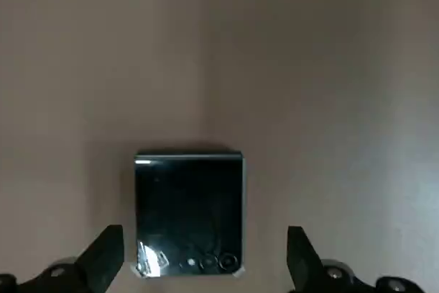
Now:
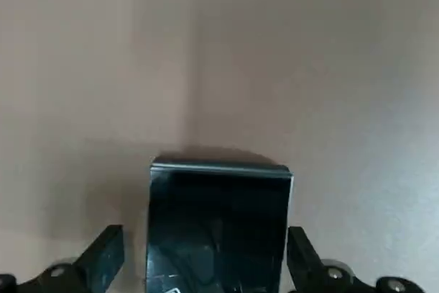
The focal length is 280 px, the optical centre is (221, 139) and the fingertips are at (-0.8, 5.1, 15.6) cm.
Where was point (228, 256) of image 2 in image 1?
[200, 224]
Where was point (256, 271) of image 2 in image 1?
[223, 236]
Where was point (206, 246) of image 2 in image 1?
[182, 218]
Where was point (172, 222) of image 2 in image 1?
[154, 200]
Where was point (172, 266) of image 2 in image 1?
[157, 235]
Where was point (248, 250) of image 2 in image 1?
[215, 219]
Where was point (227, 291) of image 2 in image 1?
[201, 252]
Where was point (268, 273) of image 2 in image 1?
[232, 237]
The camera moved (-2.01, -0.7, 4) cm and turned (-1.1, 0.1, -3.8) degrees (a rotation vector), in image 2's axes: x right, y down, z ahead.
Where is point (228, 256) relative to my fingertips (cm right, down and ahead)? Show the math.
In image 1: (200, 224)
Lens distortion: small
With the camera's turn undone = (200, 224) rotated by (1.1, -0.1, 3.8) degrees = (194, 217)
Disparity in y = 217 − 256 = -39 px
Pixels from centre = 217 − 139 = 78 px
Depth = (focal length × move down − pixels from centre × move ahead) ÷ disparity = (280 × (-0.7) − 78 × 4) ÷ (-39) = (-196 − 312) ÷ (-39) = -508 ÷ (-39) = 13.0 cm
Right of the camera = (x − centre x) × depth ÷ focal length = (228 − 221) × 13.0 ÷ 280 = 0.3 cm
Down from the camera = (y − centre y) × depth ÷ focal length = (256 − 139) × 13.0 ÷ 280 = 5.4 cm
Offset = (right, down, depth) − fingertips = (0.3, 5.4, 13.0) − (-0.8, 5.1, 15.6) = (1.1, 0.3, -2.6) cm
Between the fingers? maybe
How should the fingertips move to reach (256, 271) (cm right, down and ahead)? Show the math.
In image 1: (223, 236)
Lens distortion: small
With the camera's turn undone = (223, 236) rotated by (1.1, -0.1, 3.8) degrees = (216, 230)
Disparity in y = 230 − 271 = -41 px
Pixels from centre = 230 − 139 = 91 px
Depth = (focal length × move down − pixels from centre × move ahead) ÷ disparity = (280 × (-0.7) − 91 × 4) ÷ (-41) = (-196 − 364) ÷ (-41) = -560 ÷ (-41) = 13.7 cm
Right of the camera = (x − centre x) × depth ÷ focal length = (256 − 221) × 13.7 ÷ 280 = 1.7 cm
Down from the camera = (y − centre y) × depth ÷ focal length = (271 − 139) × 13.7 ÷ 280 = 6.5 cm
Offset = (right, down, depth) − fingertips = (1.7, 6.5, 13.7) − (-0.8, 5.1, 15.6) = (2.5, 1.4, -1.9) cm
Between the fingers? maybe
